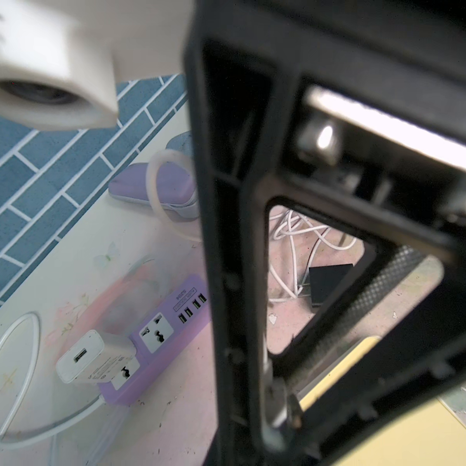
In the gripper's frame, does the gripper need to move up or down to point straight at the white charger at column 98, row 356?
To aim directly at the white charger at column 98, row 356, the end effector must shift, in its own frame, down.

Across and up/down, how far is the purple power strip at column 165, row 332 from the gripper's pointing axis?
The gripper should go 111 mm to the left and 129 mm down.

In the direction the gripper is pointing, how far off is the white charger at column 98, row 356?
116 mm from the fingertips.

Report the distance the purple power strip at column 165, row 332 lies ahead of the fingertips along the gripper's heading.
Around 167 mm forward.

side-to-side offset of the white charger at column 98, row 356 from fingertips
It comes to 155 mm to the left.

